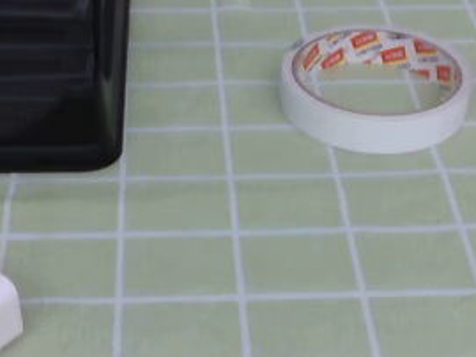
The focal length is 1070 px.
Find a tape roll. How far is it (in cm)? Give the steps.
Position in the image: (331, 124)
Endpoints: (280, 86), (469, 95)
Span in the image = sqrt((469 - 280)^2 + (95 - 86)^2) = 189 px
Actual span ≈ 9.0 cm
Depth = focal length * actual span / span in the image = 1070 * 9.0 / 189 = 51.0 cm
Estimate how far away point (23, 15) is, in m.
0.465
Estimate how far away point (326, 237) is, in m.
0.454
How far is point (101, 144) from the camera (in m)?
0.476
